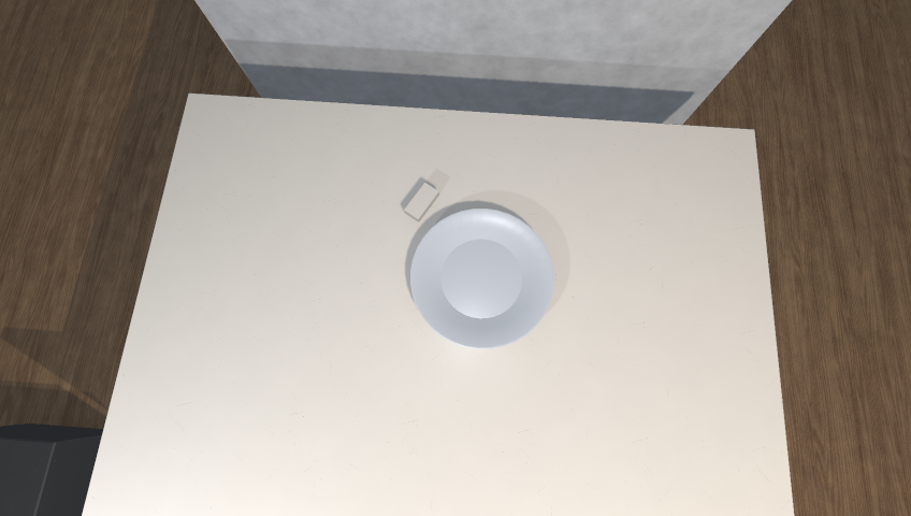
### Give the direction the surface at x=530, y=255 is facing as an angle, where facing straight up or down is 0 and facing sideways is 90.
19 deg.

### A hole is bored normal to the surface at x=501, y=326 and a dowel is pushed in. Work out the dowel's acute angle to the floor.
71 deg.

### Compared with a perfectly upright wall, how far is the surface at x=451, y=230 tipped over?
71 deg.

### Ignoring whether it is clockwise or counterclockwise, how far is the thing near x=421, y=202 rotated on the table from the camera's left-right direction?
55 deg.

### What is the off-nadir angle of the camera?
15 deg.

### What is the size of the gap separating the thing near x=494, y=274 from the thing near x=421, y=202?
2.9 cm.

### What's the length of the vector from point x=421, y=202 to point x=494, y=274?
18.0 cm.

